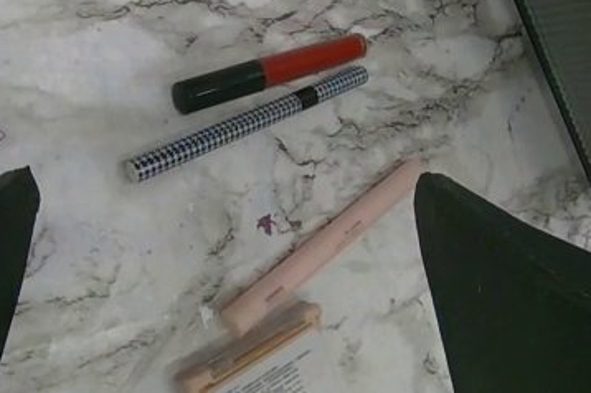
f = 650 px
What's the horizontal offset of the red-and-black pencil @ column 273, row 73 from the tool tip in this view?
The left/right displacement of the red-and-black pencil @ column 273, row 73 relative to the tool tip is 1.5 centimetres to the right.
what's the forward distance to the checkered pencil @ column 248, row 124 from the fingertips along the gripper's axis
The axial distance from the jaws to the checkered pencil @ column 248, row 124 is 8.5 centimetres.
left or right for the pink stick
The side of the gripper that the pink stick is on is the right.
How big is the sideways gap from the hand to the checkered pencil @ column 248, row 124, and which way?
In the left-right direction, the checkered pencil @ column 248, row 124 is displaced from the claw by 0.5 centimetres to the right.
